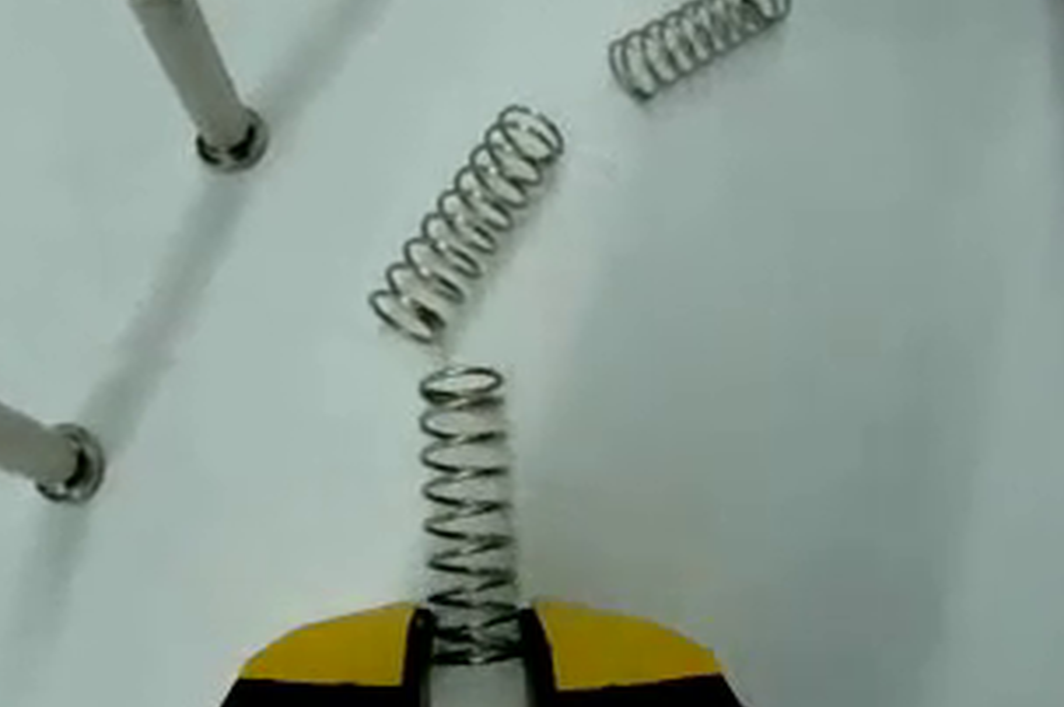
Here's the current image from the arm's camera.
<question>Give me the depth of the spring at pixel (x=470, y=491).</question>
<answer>13.3 cm</answer>
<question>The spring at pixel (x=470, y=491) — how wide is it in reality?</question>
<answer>1.6 cm</answer>
